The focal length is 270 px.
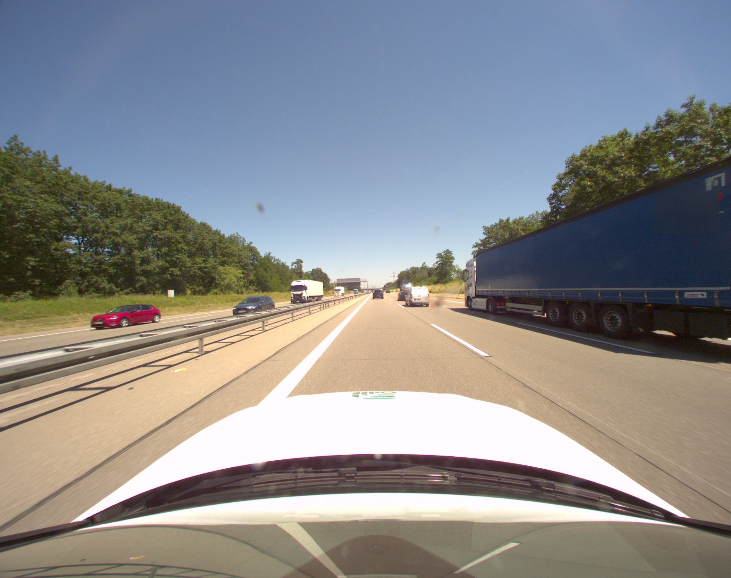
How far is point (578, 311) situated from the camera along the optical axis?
9.48 meters

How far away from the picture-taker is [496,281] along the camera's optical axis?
51.3 feet

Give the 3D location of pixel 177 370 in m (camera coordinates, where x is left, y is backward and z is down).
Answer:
(3.88, -5.48, 1.64)

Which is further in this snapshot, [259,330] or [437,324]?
[437,324]

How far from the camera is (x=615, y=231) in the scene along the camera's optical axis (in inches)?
312

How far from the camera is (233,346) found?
7.83 meters

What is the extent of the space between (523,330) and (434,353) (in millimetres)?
5092

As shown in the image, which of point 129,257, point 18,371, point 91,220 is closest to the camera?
point 18,371

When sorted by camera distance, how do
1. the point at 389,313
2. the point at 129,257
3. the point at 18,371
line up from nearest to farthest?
the point at 18,371, the point at 389,313, the point at 129,257

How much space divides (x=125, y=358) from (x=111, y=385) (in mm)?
630

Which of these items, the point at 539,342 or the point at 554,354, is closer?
the point at 554,354

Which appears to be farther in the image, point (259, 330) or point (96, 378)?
point (259, 330)

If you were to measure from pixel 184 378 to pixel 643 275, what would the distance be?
1081 cm

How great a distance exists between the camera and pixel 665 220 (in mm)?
6534

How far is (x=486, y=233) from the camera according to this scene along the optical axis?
183ft

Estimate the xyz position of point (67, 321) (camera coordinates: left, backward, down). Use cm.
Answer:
(2372, -2140, 260)

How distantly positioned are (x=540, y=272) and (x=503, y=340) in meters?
5.36

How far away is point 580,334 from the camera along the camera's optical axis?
28.4 ft

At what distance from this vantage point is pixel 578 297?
9.39 m

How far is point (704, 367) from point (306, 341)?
8807 mm

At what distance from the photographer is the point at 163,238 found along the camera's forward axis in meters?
47.3

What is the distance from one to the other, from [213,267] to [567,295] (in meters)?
72.6

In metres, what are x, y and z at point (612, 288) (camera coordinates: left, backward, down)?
(-7.10, -8.01, 0.03)
